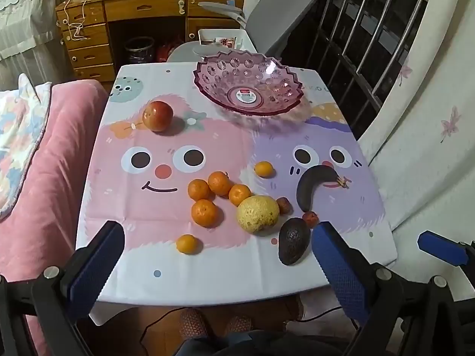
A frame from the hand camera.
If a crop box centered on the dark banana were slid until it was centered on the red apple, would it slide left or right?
Left.
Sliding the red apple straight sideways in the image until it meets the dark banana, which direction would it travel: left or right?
Right.
